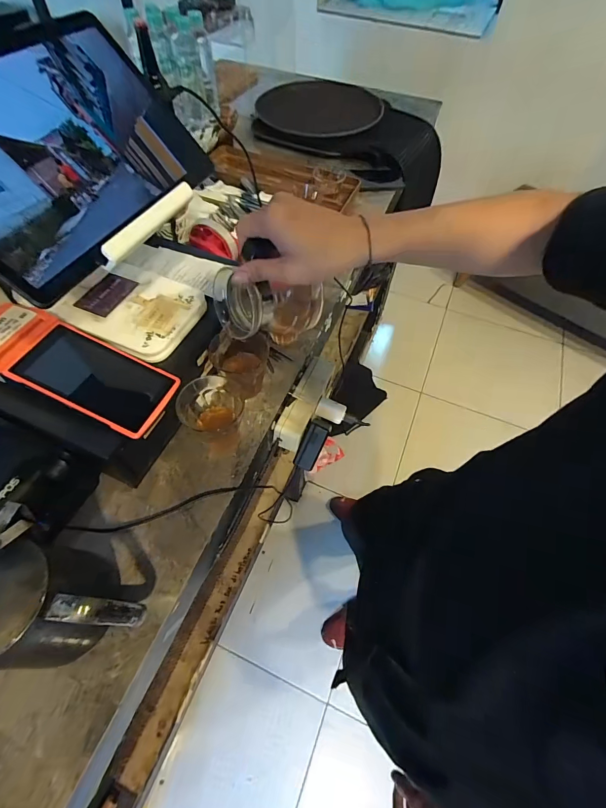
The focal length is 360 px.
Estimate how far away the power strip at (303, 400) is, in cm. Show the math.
Opposite edges: (326, 359), (281, 447)
True size ≈ 15.6 cm
Size in pixels = sqrt((326 - 281)^2 + (447 - 359)^2) = 99 px
Distance from the camera = focal length * true size / size in pixels = 360 * 15.6 / 99 = 56.7 cm
